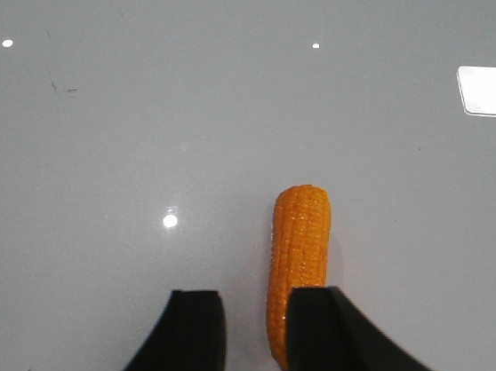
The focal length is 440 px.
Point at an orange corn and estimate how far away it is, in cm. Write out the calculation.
Position in the image: (301, 213)
Edge pixels: (270, 276), (325, 280)
Apparent size = √((325 - 270)² + (280 - 276)²) = 55 px
True size ≈ 3.8 cm
Distance = focal length · true size / apparent size = 440 · 3.8 / 55 = 30.4 cm
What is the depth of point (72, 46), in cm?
49.9
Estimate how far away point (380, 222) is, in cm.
36.3
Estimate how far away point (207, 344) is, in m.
0.091
